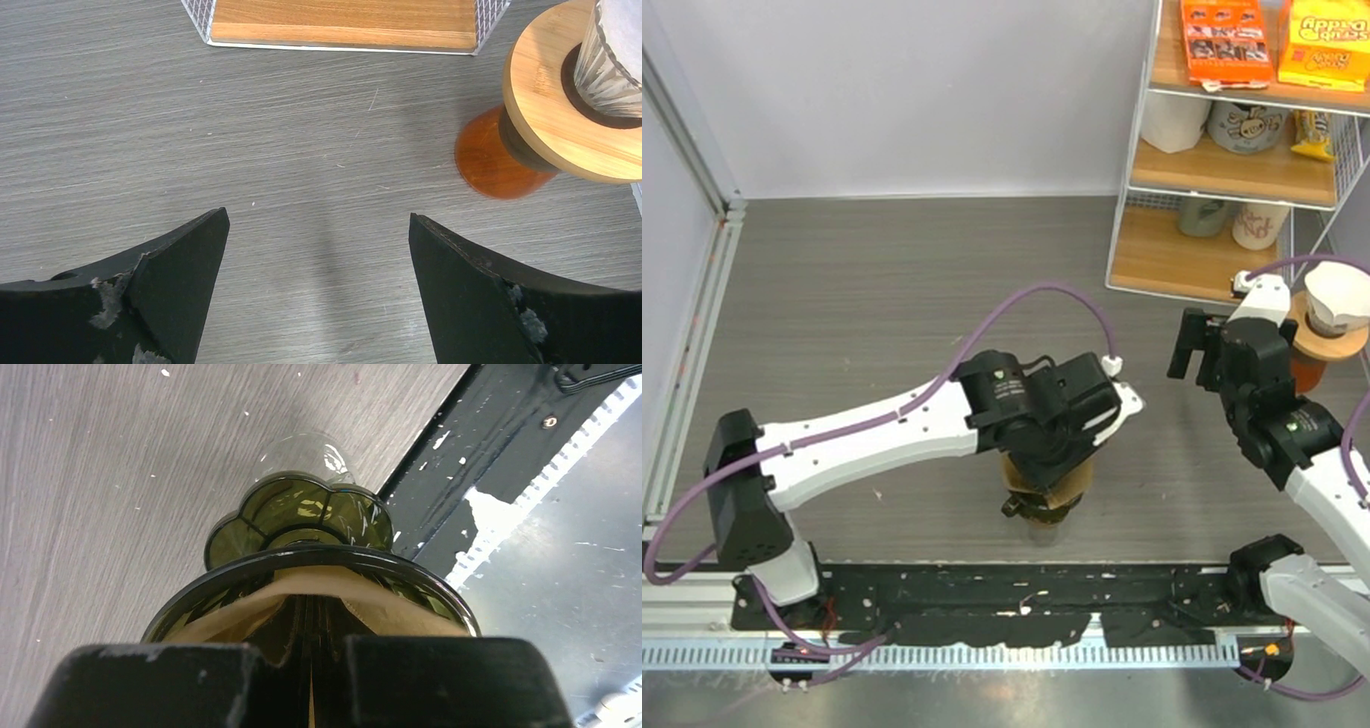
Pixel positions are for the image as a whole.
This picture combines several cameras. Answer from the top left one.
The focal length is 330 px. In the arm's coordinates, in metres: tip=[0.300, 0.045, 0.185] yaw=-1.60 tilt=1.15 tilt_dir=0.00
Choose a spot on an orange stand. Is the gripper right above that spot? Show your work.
Orange stand: pixel (492, 163)
Spot straight below the gripper: (331, 247)
Gap right in the image ~ 0.141 m
Gap up in the image ~ 0.067 m
Image right, in the arm's axes = (cos(yaw), sin(yaw)) = (cos(-1.60), sin(-1.60)) = (-0.029, -1.000)
Image up, in the arm's axes = (-sin(yaw), cos(yaw)) = (1.000, -0.029)
Move = gap right * image right + gap up * image up = 0.141 * (-0.029, -1.000) + 0.067 * (1.000, -0.029) = (0.063, -0.143) m
New position = tip + move = (0.300, 0.045) + (0.063, -0.143) = (0.363, -0.098) m
Length of the move = sqrt(0.063**2 + (-0.143)**2) = 0.156 m
Lined up (within 0.02 m)? 0.156 >= 0.02, so no
